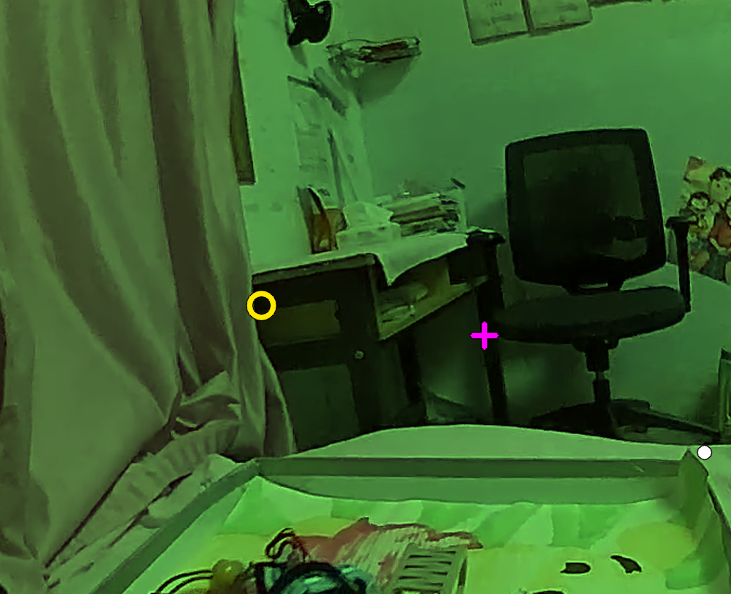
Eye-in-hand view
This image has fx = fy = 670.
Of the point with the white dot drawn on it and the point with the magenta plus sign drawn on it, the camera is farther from the point with the magenta plus sign drawn on it.
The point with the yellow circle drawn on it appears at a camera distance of 114.3 cm.
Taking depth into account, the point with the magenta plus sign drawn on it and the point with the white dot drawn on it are 155.9 cm apart.
